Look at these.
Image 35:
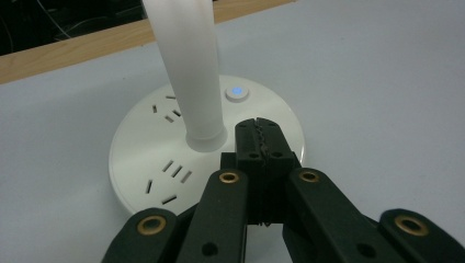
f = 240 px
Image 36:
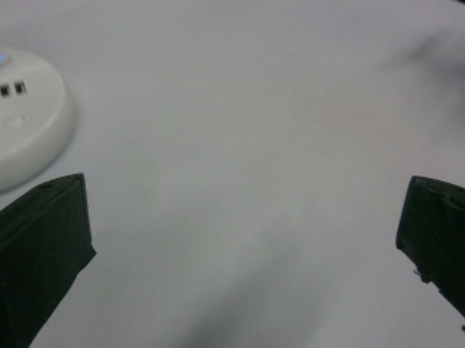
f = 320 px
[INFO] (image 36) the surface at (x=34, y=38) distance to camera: 0.272 meters
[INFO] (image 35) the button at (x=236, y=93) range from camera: 0.161 meters
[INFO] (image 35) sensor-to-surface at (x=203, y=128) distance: 0.123 meters
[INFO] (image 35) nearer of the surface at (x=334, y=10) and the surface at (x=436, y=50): the surface at (x=436, y=50)
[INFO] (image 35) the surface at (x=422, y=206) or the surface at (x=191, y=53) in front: the surface at (x=191, y=53)
